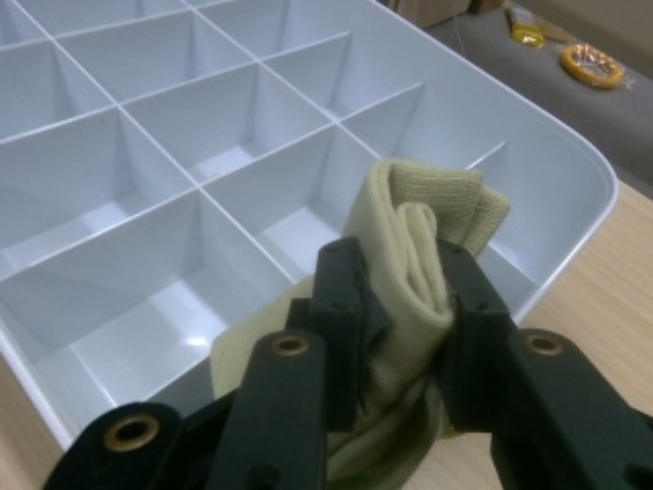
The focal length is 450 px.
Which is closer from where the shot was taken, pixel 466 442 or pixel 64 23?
pixel 466 442

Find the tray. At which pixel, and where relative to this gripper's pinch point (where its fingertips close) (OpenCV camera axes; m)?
[570,174], offset (0.108, -0.042, 0.104)

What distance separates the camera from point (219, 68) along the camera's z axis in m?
0.267

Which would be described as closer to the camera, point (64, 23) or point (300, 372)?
point (300, 372)

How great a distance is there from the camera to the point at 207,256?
0.215 meters

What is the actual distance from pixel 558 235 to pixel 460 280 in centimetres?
17.4

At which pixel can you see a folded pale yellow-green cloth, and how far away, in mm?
[417, 254], 89 mm

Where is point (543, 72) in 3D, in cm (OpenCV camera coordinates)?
(104.3, -82.8, 206.8)

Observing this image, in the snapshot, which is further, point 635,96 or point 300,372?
point 635,96

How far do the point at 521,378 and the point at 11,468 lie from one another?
18.6 cm

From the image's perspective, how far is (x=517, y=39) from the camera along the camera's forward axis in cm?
222.0

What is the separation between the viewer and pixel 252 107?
0.259 meters

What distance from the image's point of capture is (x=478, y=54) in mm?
2063

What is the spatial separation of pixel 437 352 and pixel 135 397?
0.148 m

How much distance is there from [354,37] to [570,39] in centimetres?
261.6

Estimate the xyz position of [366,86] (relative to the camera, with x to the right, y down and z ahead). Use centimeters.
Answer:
(2.6, -10.2, 28.4)

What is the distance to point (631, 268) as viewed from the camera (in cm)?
27.9

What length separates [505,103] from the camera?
22.6cm

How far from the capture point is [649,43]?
1264 mm
